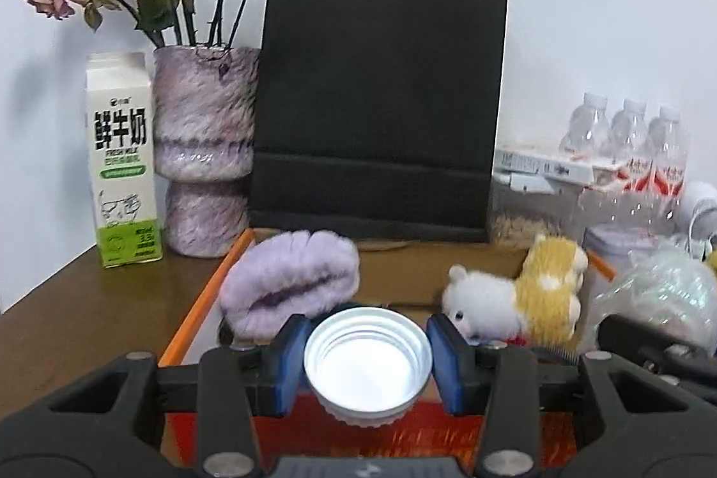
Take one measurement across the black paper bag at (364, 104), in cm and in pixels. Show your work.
True span ≈ 25.3 cm
Edges: (256, 96), (497, 116)
Span in pixels = √((497 - 256)² + (116 - 96)²) = 242 px
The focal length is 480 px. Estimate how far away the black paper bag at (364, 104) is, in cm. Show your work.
Distance from the camera = focal length × true span / span in pixels = 480 × 25.3 / 242 = 50.2 cm
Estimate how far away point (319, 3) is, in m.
0.461
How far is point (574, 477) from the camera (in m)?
0.054
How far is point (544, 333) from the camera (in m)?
0.357
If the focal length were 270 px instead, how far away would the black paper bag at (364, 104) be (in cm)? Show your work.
Distance from the camera = focal length × true span / span in pixels = 270 × 25.3 / 242 = 28.2 cm
